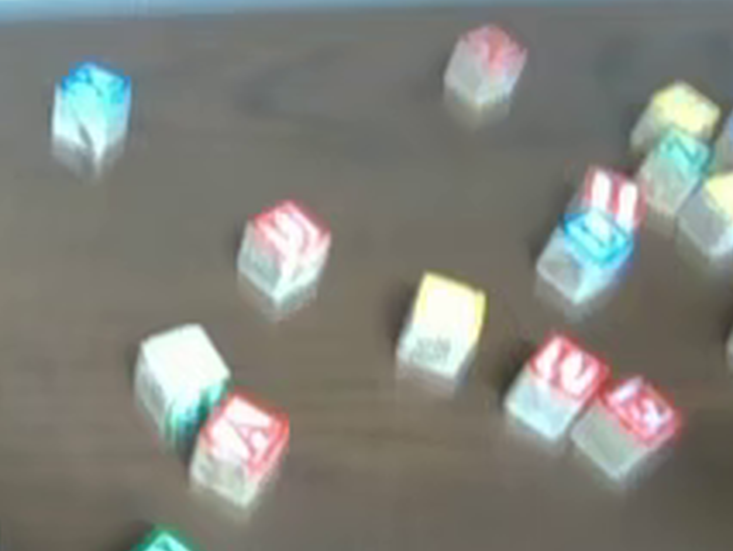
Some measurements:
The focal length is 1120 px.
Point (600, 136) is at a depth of 70.3 centimetres.
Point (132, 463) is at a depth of 46.4 centimetres.
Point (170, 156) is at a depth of 59.7 centimetres.
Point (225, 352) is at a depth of 51.9 centimetres.
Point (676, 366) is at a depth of 59.1 centimetres.
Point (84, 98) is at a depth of 56.4 centimetres.
